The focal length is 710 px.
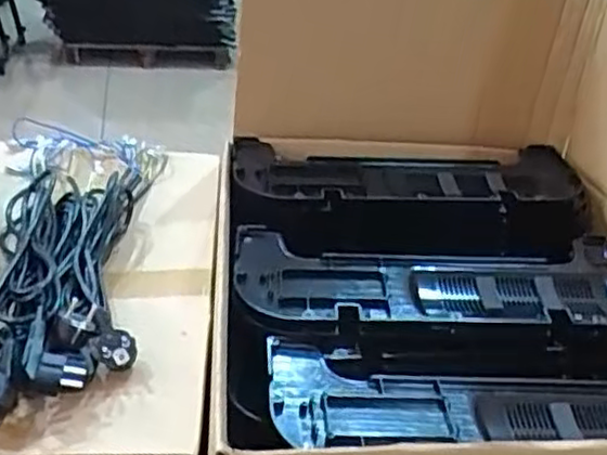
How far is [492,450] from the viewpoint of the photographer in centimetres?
59.3

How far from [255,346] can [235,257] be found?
0.128 m

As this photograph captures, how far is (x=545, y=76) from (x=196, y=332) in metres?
0.654

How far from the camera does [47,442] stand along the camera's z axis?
23.49 inches

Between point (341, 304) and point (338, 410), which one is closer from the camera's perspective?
point (338, 410)

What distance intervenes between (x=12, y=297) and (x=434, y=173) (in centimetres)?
58.0

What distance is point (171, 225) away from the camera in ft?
2.966

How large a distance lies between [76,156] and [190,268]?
0.293m

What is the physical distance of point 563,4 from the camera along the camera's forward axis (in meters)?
0.911

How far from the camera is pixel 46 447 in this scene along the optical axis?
23.30 inches

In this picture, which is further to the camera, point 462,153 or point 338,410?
point 462,153

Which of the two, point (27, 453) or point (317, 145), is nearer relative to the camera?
point (27, 453)

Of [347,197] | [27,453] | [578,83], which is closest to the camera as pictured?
[27,453]

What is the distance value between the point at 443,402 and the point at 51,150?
0.627 metres

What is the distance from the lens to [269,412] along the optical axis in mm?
699

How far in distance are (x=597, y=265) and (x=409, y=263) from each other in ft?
0.765

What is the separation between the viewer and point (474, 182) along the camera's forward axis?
3.163ft

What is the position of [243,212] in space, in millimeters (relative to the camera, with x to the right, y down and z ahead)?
(-77, -19, 910)

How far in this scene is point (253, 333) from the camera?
76.5 centimetres

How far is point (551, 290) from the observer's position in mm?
825

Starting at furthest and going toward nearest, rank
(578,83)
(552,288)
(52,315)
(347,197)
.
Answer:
1. (578,83)
2. (347,197)
3. (552,288)
4. (52,315)

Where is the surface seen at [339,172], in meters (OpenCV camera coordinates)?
(0.049, -0.074, 0.959)

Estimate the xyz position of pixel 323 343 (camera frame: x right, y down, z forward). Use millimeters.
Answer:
(21, 125, 762)
